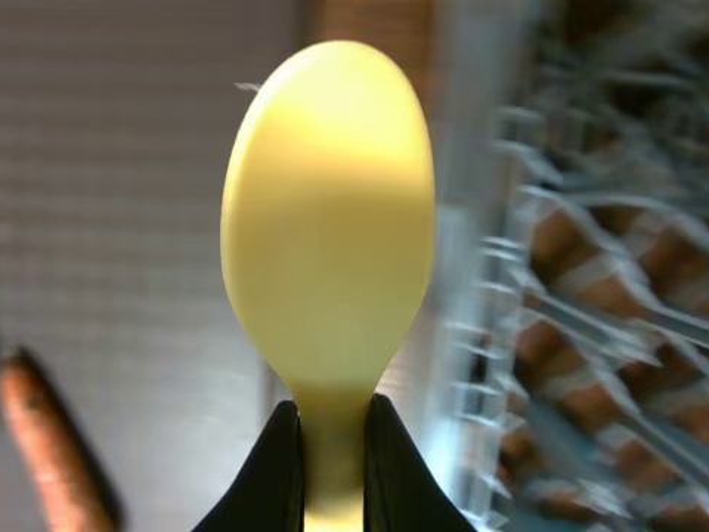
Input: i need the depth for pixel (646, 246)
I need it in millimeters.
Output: approximately 246 millimetres
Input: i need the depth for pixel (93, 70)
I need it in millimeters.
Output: approximately 243 millimetres
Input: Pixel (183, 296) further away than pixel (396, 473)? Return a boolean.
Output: true
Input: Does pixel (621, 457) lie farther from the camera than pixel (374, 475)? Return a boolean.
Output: true
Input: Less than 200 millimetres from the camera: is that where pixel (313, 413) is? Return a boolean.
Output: true
